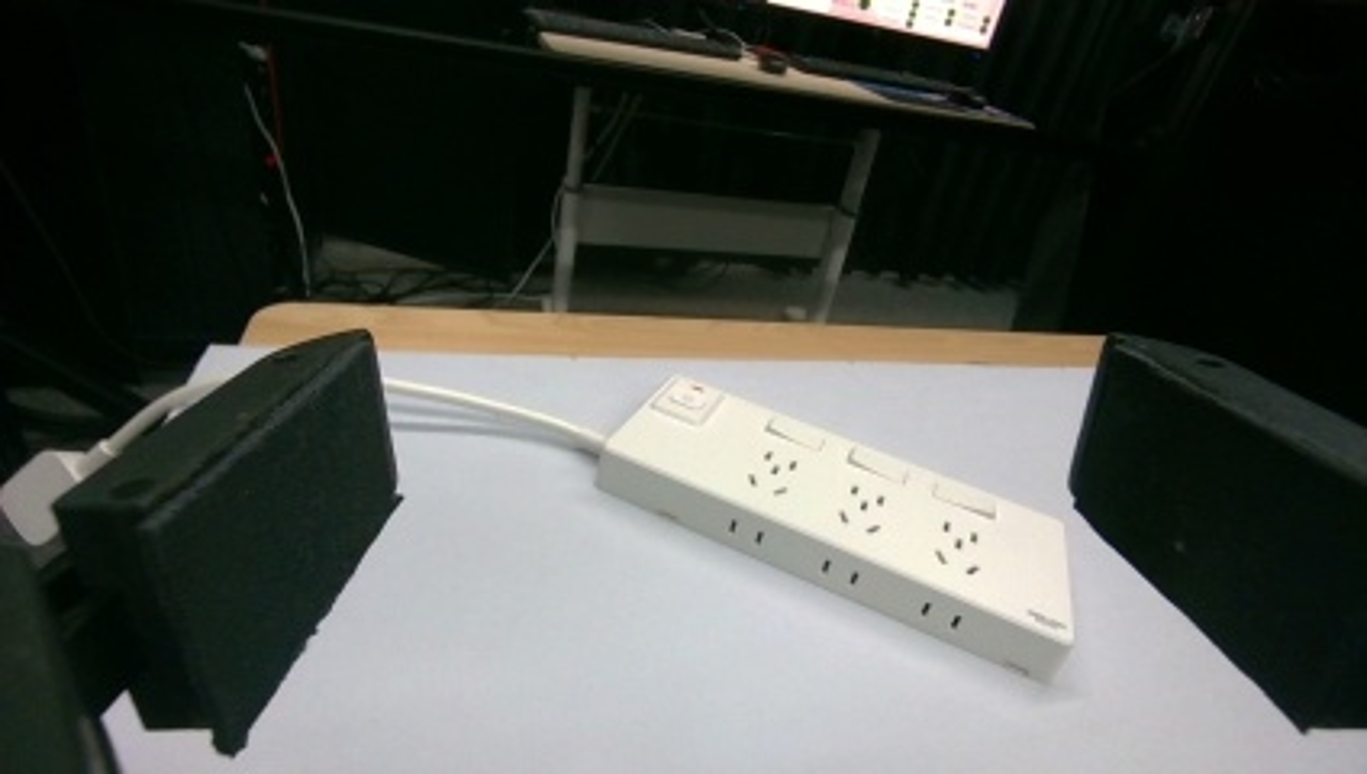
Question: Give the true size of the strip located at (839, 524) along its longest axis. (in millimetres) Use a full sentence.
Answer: Along its longest axis, the strip located at (839, 524) measures 215 millimetres.

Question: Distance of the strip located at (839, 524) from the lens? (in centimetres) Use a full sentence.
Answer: From the viewpoint of this photo, the strip located at (839, 524) is 31.5 centimetres away.

